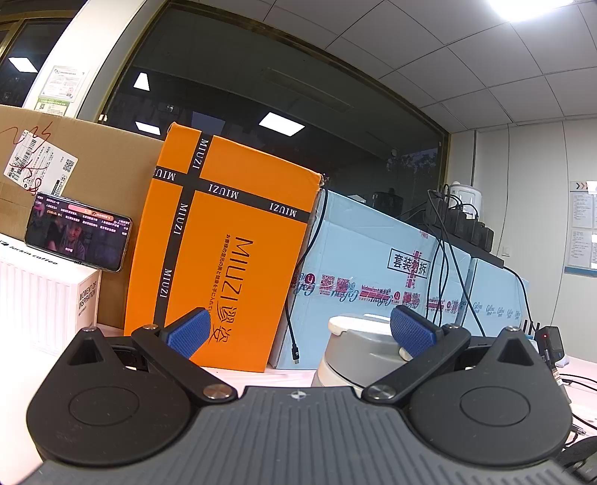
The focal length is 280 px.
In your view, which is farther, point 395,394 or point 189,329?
point 189,329

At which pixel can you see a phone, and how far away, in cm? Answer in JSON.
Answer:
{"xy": [78, 231], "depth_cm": 28.6}

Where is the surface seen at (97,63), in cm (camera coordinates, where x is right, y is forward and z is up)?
(-125.7, 112.2, 112.8)

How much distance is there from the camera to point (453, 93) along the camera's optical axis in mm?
2081

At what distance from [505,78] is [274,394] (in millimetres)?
2678

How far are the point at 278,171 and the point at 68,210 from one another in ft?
0.971

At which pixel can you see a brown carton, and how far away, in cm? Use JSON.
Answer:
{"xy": [93, 168], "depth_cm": 30.4}

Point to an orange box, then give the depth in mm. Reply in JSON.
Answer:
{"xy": [224, 260], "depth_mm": 332}

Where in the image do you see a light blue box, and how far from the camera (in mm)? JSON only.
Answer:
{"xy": [372, 268], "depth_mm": 470}

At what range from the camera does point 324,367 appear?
152mm

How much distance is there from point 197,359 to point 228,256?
0.482 feet

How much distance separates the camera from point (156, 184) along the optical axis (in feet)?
0.932

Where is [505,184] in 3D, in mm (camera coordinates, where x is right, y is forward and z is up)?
(2004, 2132, 587)

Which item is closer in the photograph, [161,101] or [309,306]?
[309,306]

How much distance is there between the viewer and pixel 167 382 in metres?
0.061

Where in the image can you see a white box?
[41,299]

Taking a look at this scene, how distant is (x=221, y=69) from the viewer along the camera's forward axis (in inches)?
95.39

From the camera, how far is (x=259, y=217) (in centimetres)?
34.2

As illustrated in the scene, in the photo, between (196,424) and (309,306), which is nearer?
(196,424)

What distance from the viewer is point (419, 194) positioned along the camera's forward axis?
2979mm

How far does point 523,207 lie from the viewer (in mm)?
1921

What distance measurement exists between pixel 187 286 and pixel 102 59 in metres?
1.828
